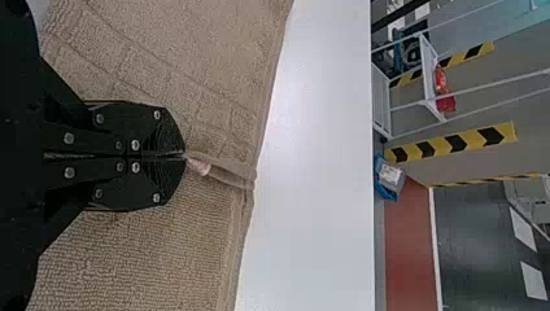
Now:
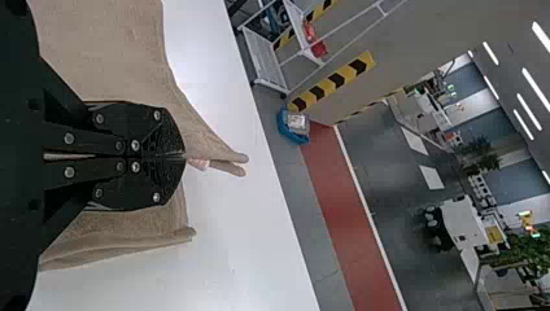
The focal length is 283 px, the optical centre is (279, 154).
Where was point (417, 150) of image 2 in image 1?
[523, 242]
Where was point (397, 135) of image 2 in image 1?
[503, 216]
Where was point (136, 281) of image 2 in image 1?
out of view
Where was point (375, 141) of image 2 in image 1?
[472, 217]
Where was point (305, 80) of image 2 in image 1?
[415, 132]
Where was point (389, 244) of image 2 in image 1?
out of view
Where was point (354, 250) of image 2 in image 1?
out of view
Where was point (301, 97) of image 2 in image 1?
[404, 148]
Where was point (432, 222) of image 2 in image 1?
out of view
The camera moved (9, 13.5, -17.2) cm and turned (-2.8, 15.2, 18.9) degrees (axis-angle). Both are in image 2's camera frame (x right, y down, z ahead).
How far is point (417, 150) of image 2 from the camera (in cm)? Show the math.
Same point in image 1: (523, 242)
Lens distortion: small
With the camera's turn undone = (523, 242) rotated by (2.8, -15.2, -18.9) degrees = (424, 156)
Shift in x = 424 - 417 = 7 px, too small to triangulate
Depth by eye ≈ 683.4 cm
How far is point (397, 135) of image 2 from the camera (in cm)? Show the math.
Same point in image 1: (503, 216)
Lens distortion: small
With the camera's turn undone = (503, 216) rotated by (2.8, -15.2, -18.9) degrees = (405, 141)
Shift in x = 405 - 397 = 8 px, too small to triangulate
Depth by eye ≈ 578.2 cm
